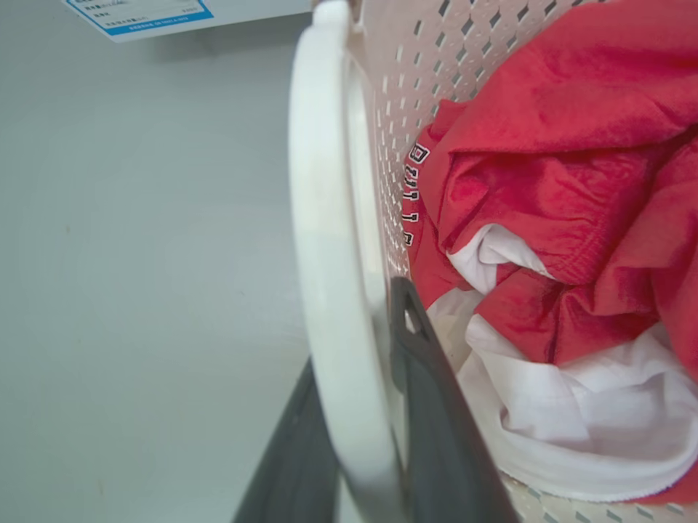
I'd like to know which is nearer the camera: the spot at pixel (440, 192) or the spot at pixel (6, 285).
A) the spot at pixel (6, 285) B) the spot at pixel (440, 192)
B

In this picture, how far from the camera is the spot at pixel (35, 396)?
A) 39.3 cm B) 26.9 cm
B

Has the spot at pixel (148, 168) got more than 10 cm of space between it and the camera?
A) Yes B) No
A

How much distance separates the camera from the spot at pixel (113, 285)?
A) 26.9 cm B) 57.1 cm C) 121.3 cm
A

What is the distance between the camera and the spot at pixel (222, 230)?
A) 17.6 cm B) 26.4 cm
B

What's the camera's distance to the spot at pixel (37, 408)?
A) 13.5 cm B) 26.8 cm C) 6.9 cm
B

